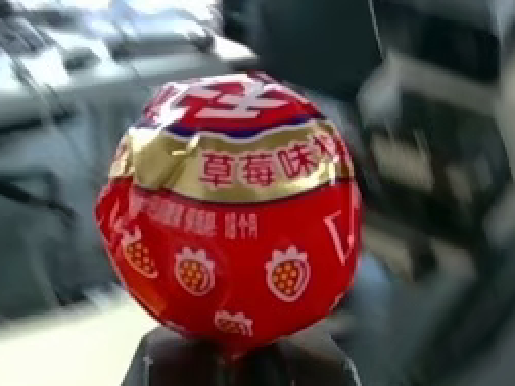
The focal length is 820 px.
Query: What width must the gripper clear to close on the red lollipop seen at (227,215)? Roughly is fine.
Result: Just about 0.03 metres.
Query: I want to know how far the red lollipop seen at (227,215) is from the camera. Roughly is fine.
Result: I'd estimate 0.08 metres.
